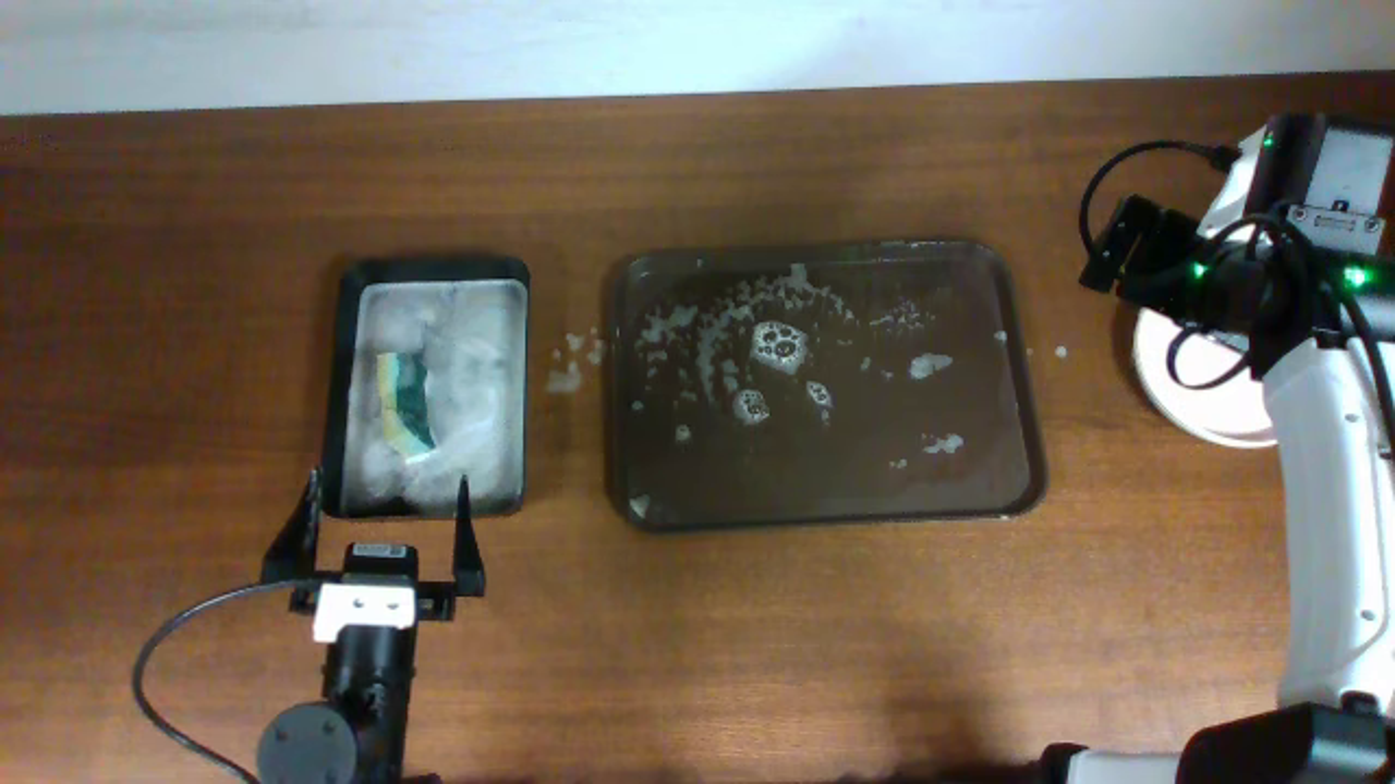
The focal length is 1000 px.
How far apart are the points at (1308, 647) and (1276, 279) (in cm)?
18.3
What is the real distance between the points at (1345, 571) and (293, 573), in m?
0.59
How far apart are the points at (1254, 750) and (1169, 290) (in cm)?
33.2
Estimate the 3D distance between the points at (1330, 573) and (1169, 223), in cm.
29.2
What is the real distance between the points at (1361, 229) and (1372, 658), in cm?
24.7
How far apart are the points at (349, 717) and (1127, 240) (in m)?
0.58
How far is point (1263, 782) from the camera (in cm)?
42.1
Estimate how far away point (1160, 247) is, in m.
0.66
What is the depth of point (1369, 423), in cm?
45.6
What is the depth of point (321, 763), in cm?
56.5
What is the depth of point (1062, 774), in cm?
69.4
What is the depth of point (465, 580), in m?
0.69
